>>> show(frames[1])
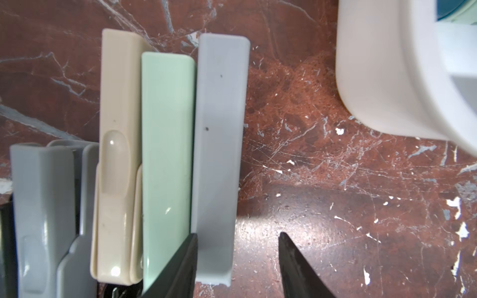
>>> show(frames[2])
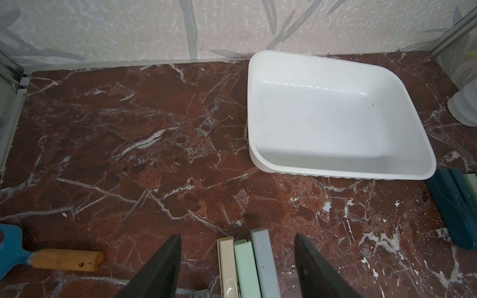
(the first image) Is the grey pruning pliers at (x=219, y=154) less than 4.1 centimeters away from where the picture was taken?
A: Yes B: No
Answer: B: No
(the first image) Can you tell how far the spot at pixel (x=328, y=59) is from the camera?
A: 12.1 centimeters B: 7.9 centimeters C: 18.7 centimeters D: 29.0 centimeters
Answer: A: 12.1 centimeters
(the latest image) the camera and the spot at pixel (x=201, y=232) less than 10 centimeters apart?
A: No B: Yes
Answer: A: No
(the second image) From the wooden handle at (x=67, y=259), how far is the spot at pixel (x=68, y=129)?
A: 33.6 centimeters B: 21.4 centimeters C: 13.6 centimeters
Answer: B: 21.4 centimeters
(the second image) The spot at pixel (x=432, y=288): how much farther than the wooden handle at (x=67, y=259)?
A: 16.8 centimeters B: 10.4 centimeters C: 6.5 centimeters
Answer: C: 6.5 centimeters
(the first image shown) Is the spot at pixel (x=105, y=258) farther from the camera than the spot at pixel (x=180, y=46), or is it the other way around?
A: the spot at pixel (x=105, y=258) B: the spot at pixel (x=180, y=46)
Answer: B: the spot at pixel (x=180, y=46)
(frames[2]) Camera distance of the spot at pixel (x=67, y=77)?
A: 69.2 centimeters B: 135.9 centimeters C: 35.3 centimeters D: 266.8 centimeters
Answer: C: 35.3 centimeters
